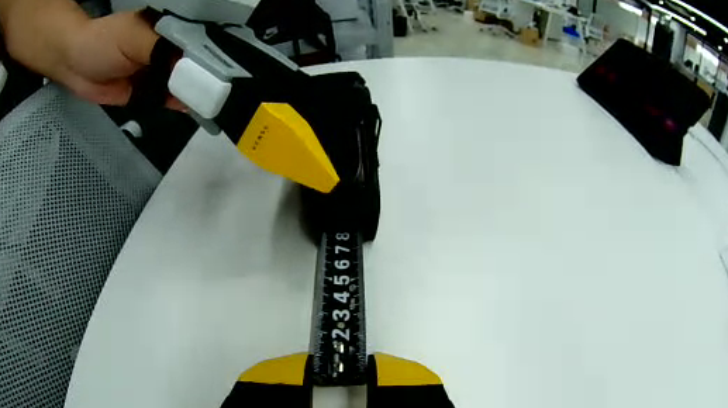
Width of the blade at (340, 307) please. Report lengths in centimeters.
I'd say 2.3 centimeters.
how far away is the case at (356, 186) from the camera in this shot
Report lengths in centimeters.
Maybe 17.2 centimeters.
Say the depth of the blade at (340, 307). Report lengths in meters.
Estimated at 0.134 meters.
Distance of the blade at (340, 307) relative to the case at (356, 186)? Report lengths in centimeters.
Around 7.0 centimeters.
